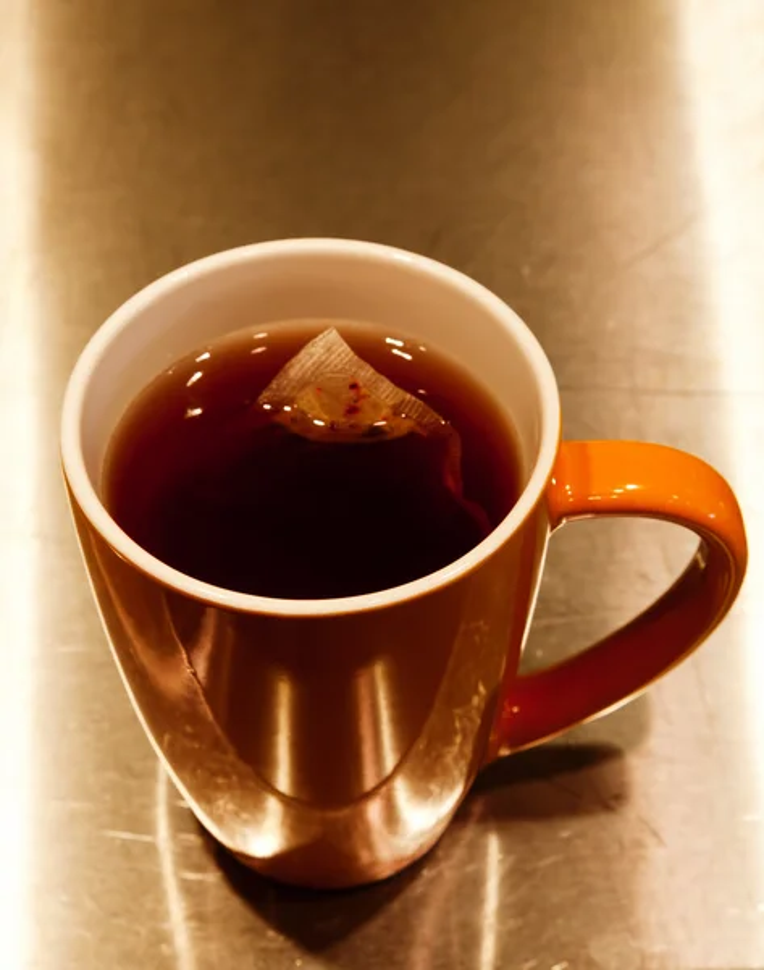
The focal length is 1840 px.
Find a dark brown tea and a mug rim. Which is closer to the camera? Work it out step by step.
Dark brown tea: at (298, 482), depth ≈ 37.0 cm
Mug rim: at (265, 602), depth ≈ 30.1 cm
Depths: 30.1 < 37.0
Answer: mug rim
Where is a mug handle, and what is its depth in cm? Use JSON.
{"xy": [666, 616], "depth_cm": 35.8}
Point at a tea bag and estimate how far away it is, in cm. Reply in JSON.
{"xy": [357, 408], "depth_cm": 38.1}
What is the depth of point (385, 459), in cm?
37.9
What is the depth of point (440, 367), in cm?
37.9
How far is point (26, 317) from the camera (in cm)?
50.4
